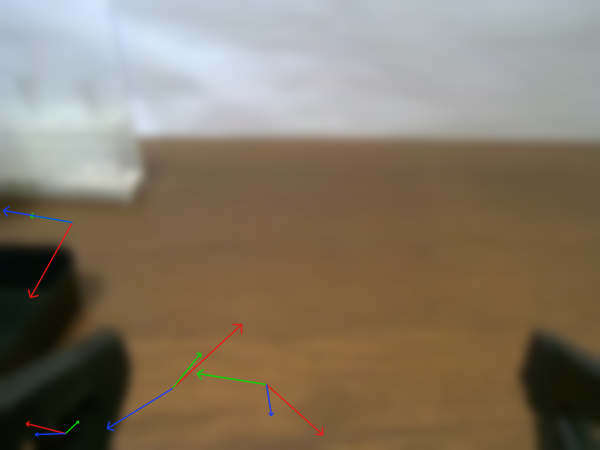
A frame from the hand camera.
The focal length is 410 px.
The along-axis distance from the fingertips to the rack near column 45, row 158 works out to 11.8 in.
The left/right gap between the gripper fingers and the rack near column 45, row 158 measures 12.1 in left.
